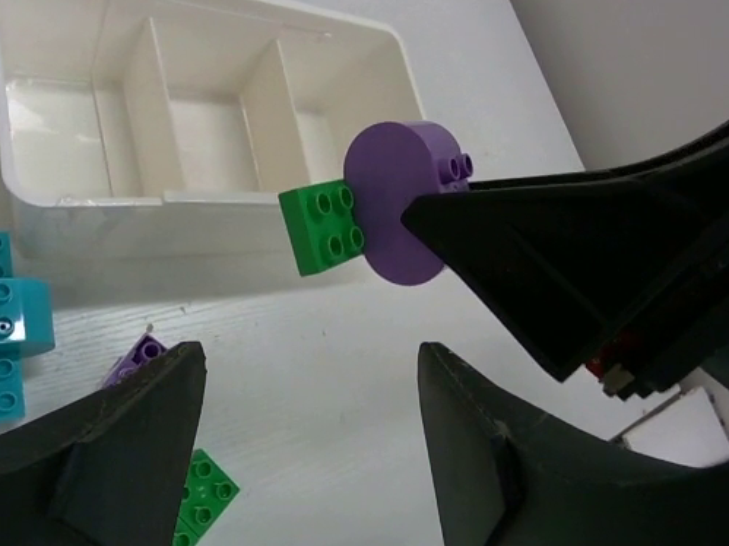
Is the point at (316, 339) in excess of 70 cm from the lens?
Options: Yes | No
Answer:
No
